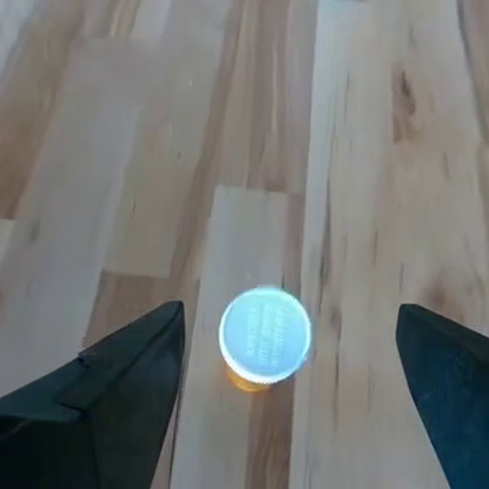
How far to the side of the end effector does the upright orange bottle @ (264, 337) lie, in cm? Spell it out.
Left by one centimetre

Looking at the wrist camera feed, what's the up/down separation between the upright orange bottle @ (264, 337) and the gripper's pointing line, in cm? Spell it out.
Down by one centimetre

